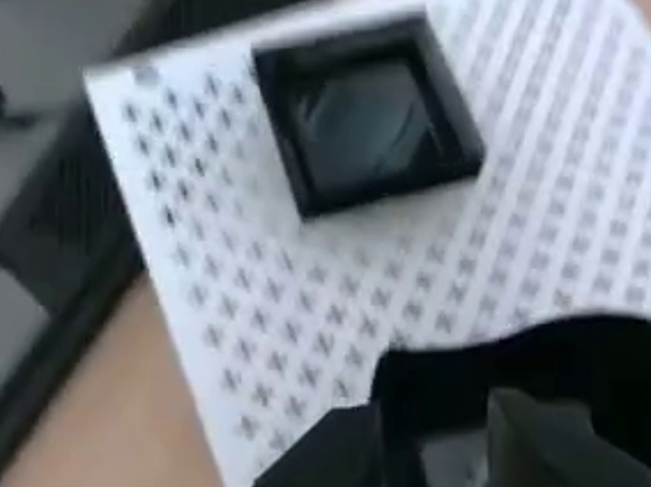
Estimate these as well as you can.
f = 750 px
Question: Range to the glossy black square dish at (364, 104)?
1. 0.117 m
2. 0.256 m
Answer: 2

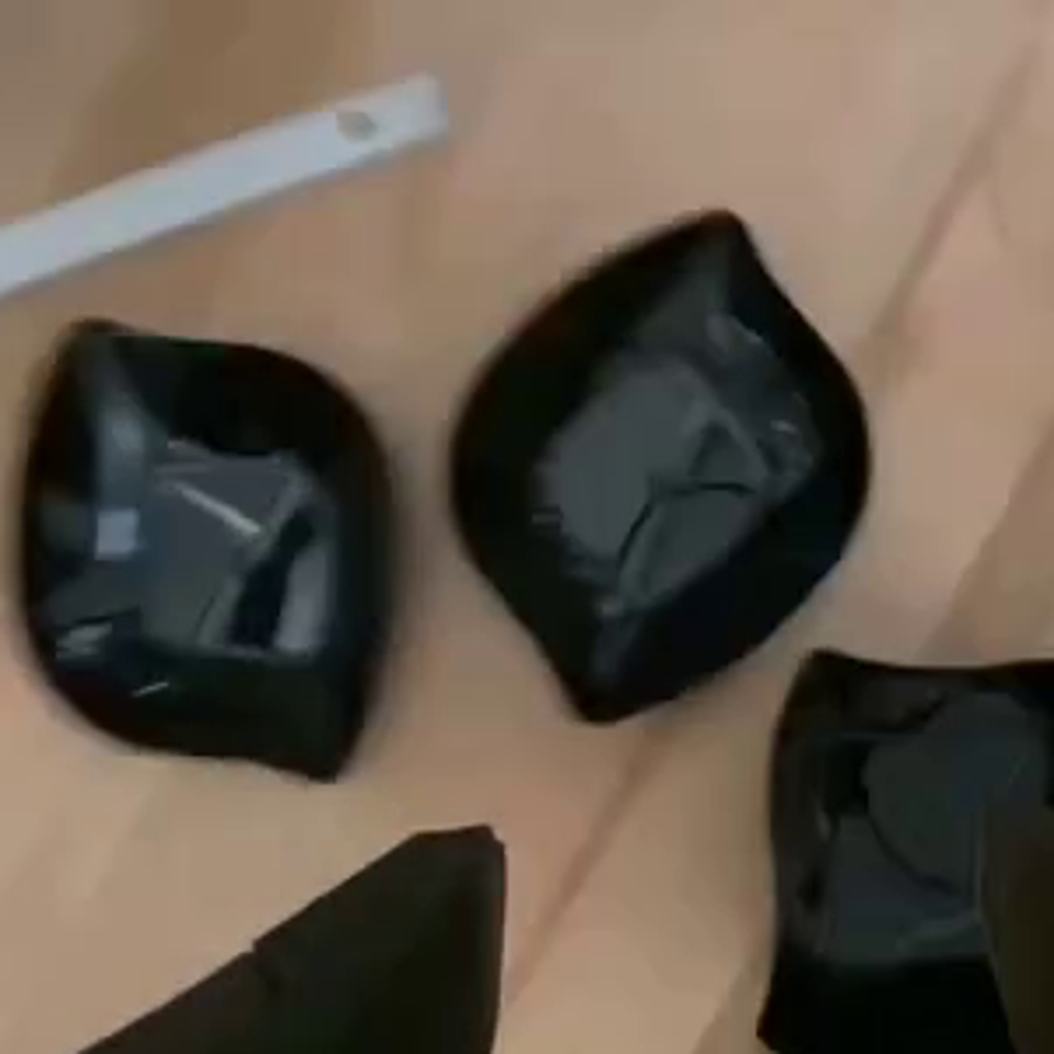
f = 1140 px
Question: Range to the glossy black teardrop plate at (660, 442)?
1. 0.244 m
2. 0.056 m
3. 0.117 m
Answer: 1

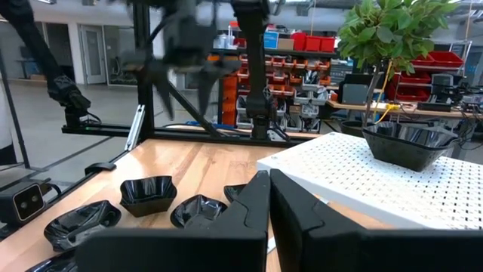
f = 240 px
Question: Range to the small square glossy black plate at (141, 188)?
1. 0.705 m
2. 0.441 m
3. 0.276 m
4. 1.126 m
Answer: 2

